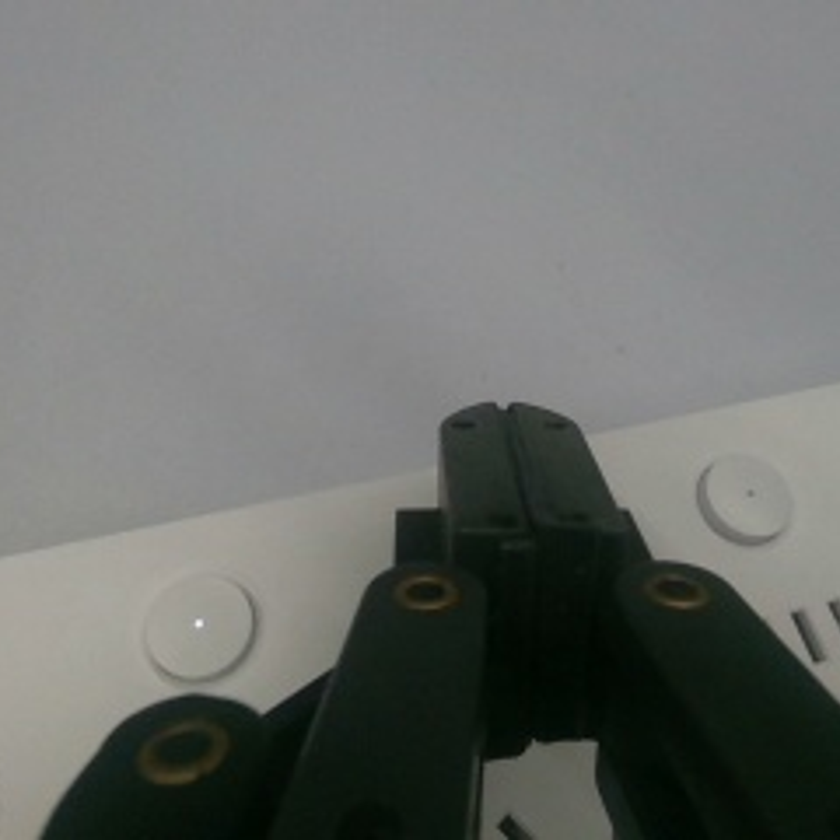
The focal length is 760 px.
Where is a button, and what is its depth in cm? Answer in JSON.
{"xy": [201, 624], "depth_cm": 10.3}
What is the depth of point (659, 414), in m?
0.163
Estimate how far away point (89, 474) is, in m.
0.146
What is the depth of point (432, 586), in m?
0.068
